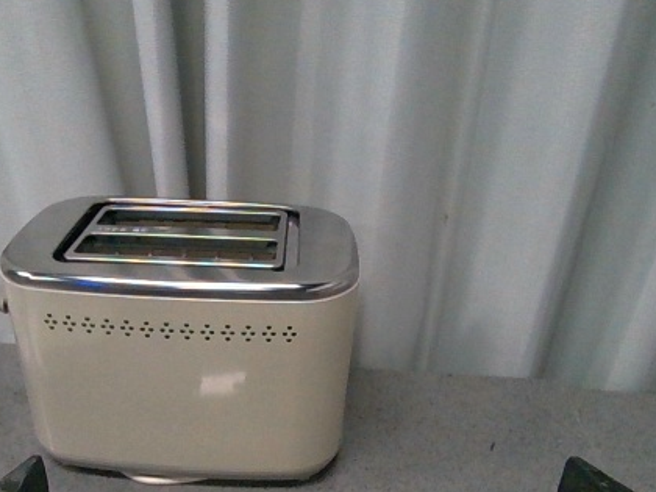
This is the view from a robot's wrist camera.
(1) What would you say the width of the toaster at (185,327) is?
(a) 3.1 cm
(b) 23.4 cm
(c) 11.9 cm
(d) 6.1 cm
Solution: (b) 23.4 cm
